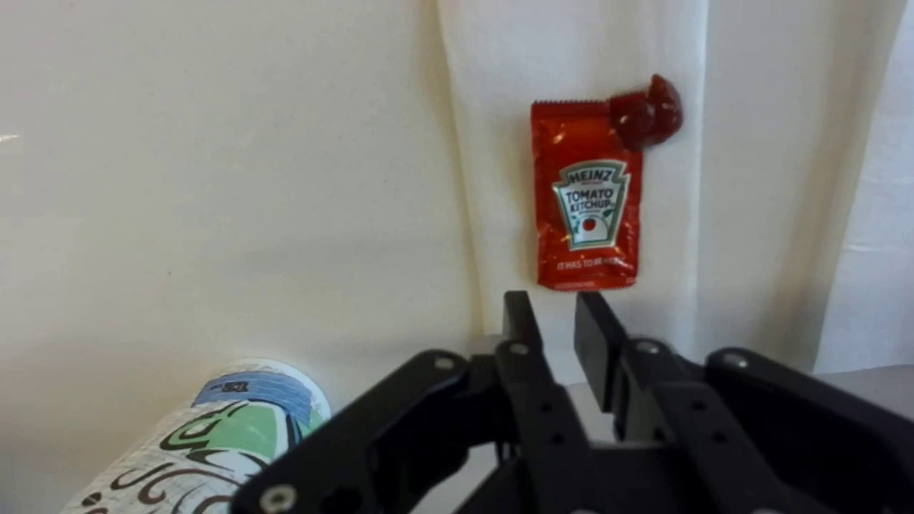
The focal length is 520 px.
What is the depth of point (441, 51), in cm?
17.2
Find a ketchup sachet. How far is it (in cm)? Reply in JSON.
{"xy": [588, 196], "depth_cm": 18.6}
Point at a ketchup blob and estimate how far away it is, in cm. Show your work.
Pixel: (653, 113)
Edge pixels: (616, 131), (679, 97)
Apparent span = sqrt((679 - 616)^2 + (131 - 97)^2) = 72 px
Physical span: about 2.2 cm
Depth = focal length * physical span / apparent span = 520 * 2.2 / 72 = 15.9 cm
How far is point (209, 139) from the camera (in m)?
0.191
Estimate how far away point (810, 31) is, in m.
0.161
